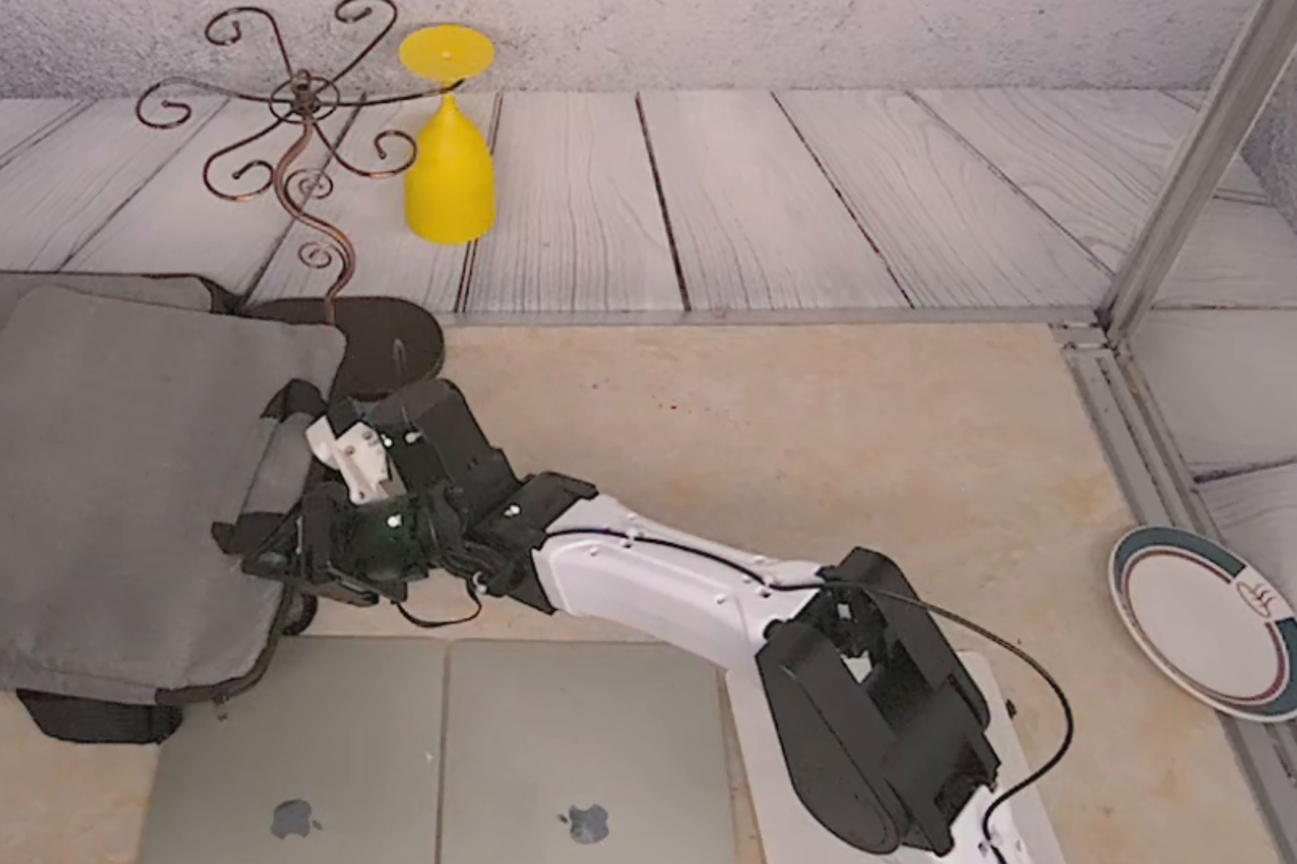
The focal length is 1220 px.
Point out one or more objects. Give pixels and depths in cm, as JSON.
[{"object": "white plate green red rim", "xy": [1213, 624], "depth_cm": 102.2}, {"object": "yellow plastic goblet", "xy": [448, 168], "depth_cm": 101.0}]
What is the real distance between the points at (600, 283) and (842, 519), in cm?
33.9
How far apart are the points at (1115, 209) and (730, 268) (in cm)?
36.8
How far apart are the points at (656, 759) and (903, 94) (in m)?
0.617
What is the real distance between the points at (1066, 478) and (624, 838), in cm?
54.6
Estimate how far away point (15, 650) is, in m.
0.935
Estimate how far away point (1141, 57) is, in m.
1.054
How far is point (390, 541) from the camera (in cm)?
83.1
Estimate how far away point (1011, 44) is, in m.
1.046
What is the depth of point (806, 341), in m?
1.225
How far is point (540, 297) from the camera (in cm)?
125.5
